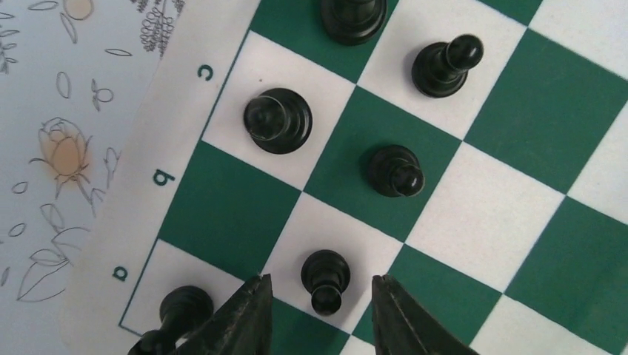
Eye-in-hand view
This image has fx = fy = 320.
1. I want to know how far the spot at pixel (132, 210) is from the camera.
10.7cm
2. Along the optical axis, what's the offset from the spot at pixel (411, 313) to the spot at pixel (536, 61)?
2.8cm
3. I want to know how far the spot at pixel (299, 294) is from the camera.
10.8cm
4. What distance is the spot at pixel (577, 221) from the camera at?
10.0cm
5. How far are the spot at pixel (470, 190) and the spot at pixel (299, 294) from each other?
6.5cm
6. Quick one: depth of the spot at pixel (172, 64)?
10.0cm
